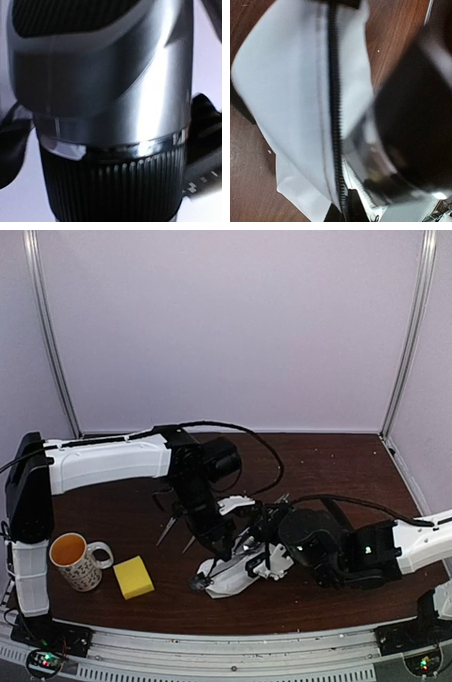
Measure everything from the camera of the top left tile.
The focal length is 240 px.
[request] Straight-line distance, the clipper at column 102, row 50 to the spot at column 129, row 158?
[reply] 2 centimetres.
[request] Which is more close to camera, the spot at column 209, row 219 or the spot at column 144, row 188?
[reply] The spot at column 144, row 188.
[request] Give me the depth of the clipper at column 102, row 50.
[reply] 4 centimetres.
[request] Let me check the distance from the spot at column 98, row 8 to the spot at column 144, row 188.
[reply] 4 centimetres.
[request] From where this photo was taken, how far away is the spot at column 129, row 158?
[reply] 5 centimetres.
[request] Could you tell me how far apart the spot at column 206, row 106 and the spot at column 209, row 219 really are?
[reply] 69 centimetres.
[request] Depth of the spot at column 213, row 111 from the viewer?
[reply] 10 centimetres.
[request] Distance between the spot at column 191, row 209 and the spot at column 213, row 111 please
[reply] 65 centimetres.
